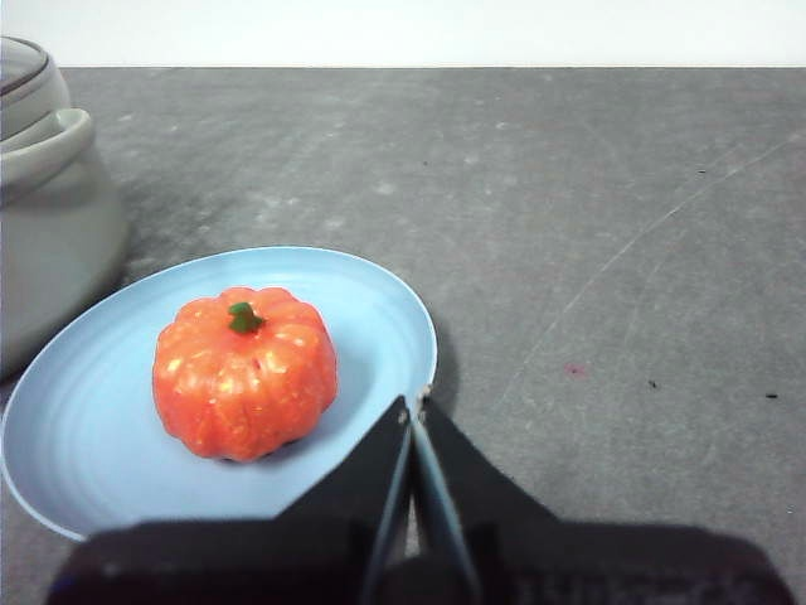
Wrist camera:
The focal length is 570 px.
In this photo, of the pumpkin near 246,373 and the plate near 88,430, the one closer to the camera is the pumpkin.
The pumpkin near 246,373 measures 3.0 inches across.
